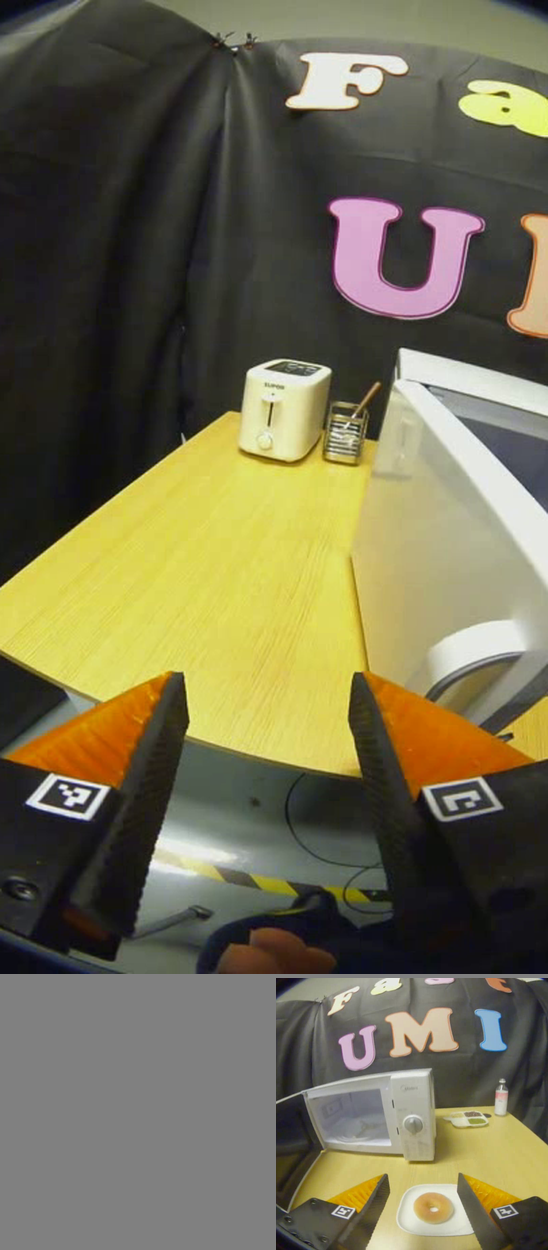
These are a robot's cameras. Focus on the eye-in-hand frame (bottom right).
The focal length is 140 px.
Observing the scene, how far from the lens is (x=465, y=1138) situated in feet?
1.507

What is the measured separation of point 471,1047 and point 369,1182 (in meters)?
0.753

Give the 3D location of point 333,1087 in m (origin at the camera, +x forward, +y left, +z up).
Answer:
(0.351, 0.224, 0.087)

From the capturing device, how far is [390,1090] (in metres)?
0.325

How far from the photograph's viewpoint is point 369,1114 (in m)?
0.596

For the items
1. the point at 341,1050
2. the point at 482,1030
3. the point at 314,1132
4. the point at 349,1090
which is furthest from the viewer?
the point at 341,1050

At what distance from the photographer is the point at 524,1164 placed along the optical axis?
268mm

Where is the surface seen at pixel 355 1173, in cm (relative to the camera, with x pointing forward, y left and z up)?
(34.6, 16.7, -19.0)

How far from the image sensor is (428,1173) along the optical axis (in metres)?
0.326

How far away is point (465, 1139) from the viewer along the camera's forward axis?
0.448 meters

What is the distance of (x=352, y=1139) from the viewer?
0.437m

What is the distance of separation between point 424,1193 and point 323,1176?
312 mm

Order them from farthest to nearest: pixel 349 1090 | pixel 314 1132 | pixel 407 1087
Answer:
pixel 314 1132 > pixel 349 1090 > pixel 407 1087

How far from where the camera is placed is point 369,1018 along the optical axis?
0.619 meters

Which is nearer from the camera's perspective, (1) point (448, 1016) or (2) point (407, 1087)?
(2) point (407, 1087)

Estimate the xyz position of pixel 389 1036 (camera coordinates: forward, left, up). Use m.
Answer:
(0.652, 0.133, 0.477)

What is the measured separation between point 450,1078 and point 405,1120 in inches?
19.20

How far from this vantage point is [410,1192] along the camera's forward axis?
0.873 feet

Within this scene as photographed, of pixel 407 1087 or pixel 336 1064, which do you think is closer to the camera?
pixel 407 1087

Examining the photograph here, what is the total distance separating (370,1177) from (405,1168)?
3.99 inches

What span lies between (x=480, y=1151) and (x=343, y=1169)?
1.393 ft

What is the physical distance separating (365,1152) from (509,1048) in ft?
2.911

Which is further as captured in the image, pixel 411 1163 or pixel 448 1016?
pixel 448 1016
